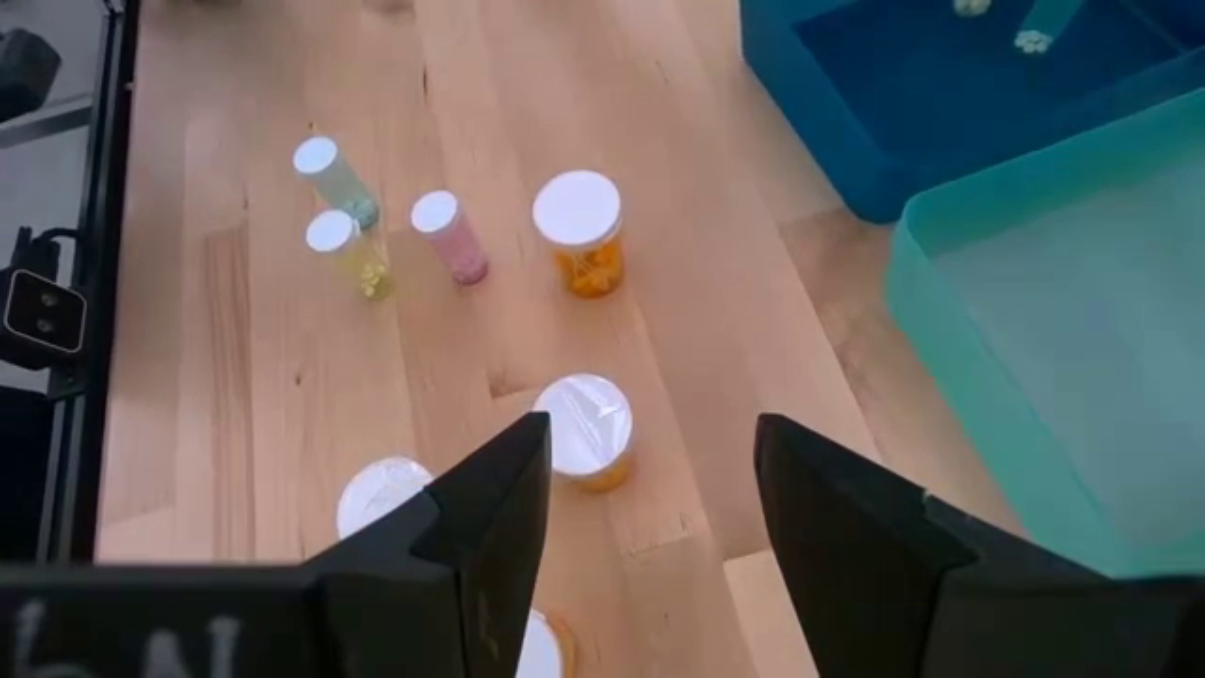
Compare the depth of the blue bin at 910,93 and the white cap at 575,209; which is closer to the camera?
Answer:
The white cap sits closer.
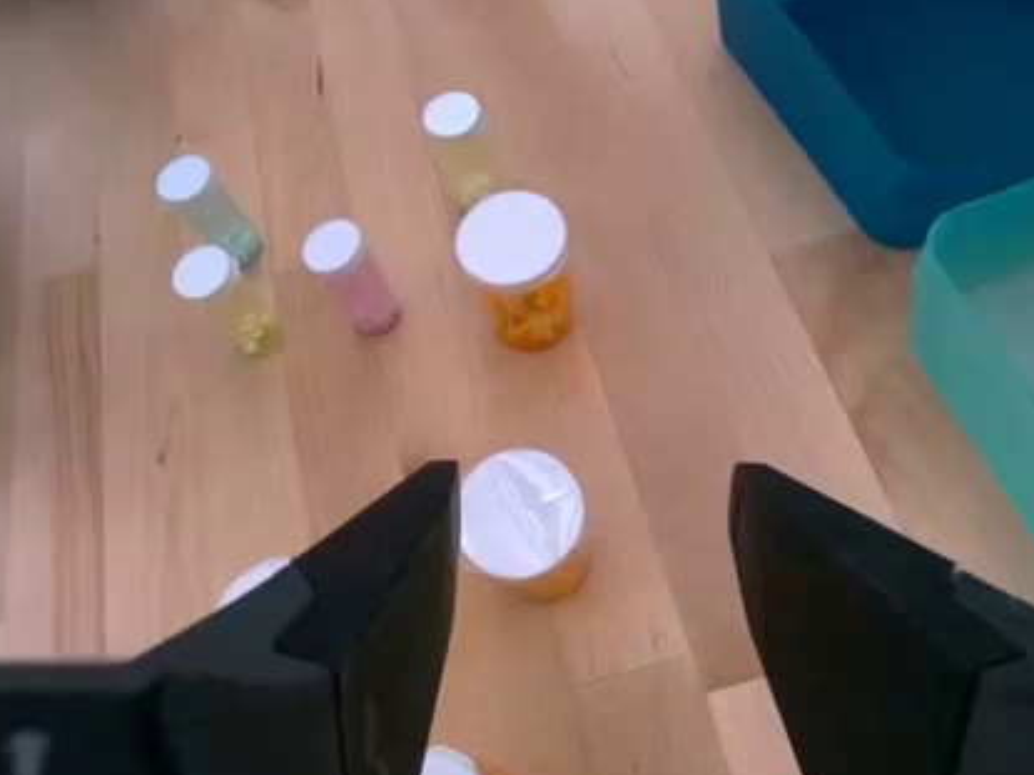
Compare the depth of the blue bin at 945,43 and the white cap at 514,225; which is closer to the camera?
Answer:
The white cap sits closer.
